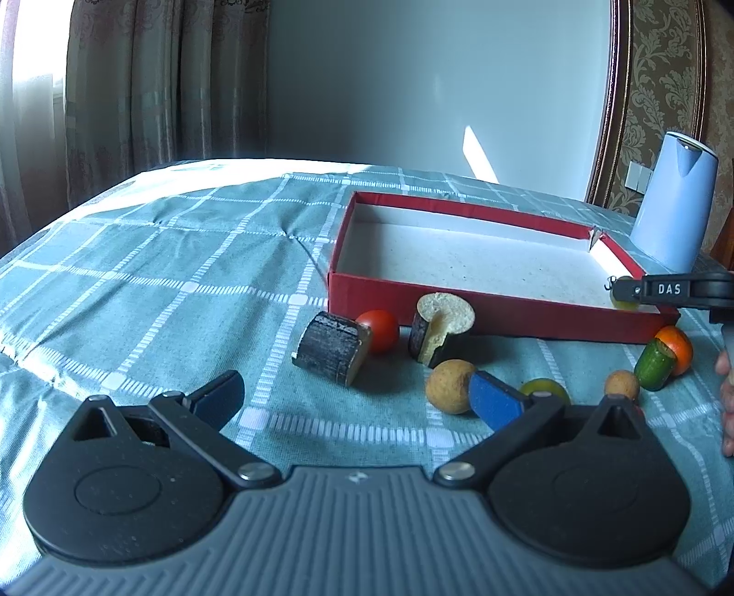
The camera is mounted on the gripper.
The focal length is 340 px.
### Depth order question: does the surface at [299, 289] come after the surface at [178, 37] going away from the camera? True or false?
False

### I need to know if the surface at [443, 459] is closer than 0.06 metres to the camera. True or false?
False

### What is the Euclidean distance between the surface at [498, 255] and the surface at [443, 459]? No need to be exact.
~0.24 metres

